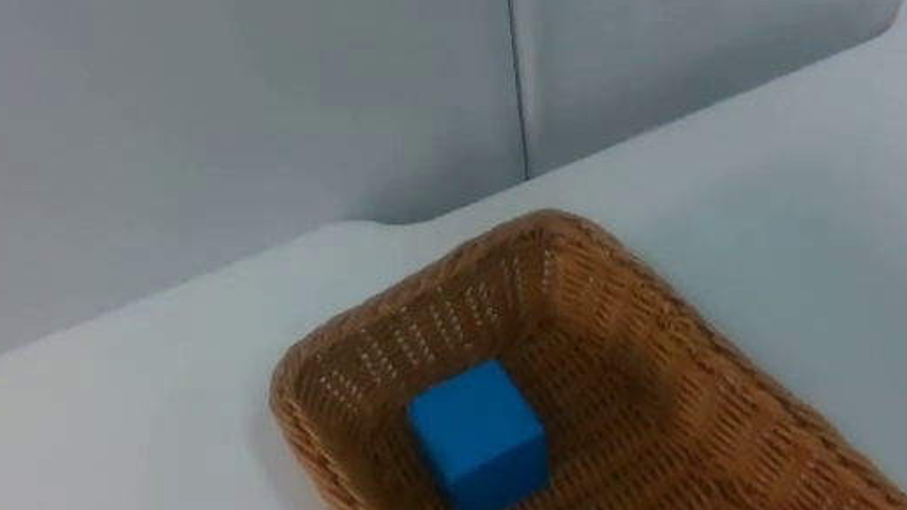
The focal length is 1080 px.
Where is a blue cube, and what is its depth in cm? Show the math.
Position in the image: (480, 435)
Endpoints: (451, 379), (514, 502)
Size in pixels = √((514 − 451)² + (502 − 379)²) = 138 px
Actual size ≈ 6.8 cm
Depth = focal length × actual size ÷ size in pixels = 1080 × 6.8 ÷ 138 = 53.2 cm
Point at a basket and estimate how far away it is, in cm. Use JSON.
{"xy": [685, 454], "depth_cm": 53.8}
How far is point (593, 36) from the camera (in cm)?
66.7
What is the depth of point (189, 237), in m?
0.649
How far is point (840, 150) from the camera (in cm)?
66.5
